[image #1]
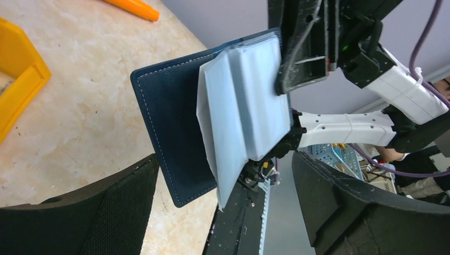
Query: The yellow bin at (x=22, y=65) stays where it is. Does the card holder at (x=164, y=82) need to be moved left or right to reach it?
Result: left
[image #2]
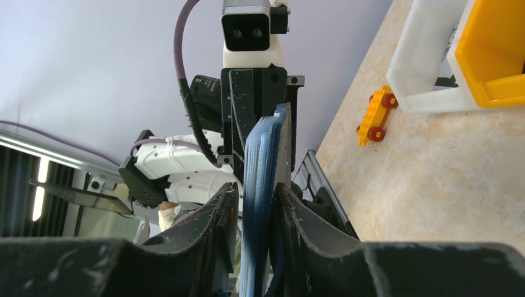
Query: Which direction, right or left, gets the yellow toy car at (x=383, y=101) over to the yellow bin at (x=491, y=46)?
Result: right
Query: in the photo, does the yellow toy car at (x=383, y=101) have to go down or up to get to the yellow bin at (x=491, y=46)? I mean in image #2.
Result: up
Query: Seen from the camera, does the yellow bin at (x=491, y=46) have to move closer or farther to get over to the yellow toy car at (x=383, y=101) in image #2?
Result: farther
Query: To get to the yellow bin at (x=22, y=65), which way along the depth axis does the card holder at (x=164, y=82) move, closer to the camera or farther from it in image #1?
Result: farther
